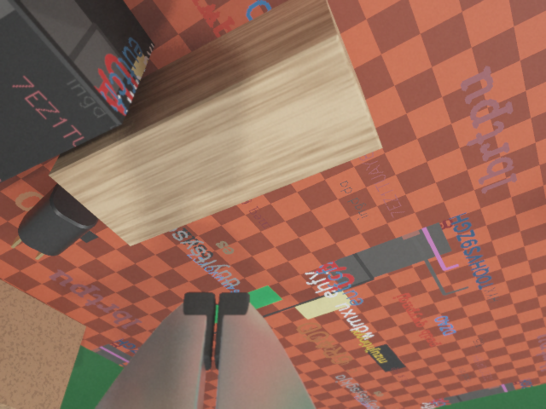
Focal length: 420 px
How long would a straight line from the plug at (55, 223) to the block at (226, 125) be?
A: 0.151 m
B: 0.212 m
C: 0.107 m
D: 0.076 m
C
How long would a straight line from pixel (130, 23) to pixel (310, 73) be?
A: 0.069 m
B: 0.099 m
A
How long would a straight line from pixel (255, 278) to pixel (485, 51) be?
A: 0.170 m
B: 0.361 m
A
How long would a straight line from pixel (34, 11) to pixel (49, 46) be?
0.008 m
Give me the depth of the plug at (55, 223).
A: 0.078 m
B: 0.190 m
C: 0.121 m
B
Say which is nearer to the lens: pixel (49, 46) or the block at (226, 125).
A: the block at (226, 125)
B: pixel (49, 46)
B
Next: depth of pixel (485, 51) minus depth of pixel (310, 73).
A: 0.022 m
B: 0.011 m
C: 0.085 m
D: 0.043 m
D
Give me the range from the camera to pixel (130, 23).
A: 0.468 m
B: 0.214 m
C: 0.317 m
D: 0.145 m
D
